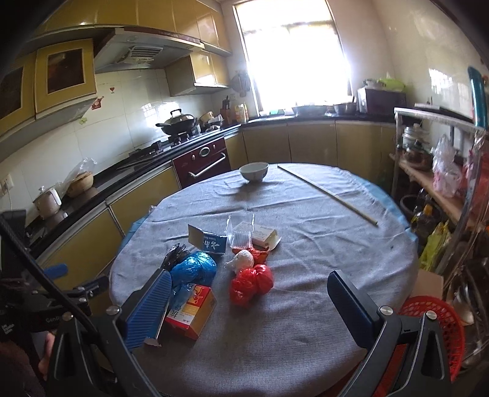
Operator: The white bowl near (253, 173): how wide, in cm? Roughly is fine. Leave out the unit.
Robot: 10
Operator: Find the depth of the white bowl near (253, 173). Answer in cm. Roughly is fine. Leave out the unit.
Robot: 69
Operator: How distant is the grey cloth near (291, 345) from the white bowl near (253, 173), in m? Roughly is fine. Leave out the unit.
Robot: 0.59
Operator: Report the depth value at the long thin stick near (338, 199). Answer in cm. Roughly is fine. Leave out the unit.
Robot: 51
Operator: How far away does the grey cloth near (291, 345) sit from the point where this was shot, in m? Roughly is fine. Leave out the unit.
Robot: 0.21
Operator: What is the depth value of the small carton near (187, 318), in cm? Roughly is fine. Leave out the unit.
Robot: 23
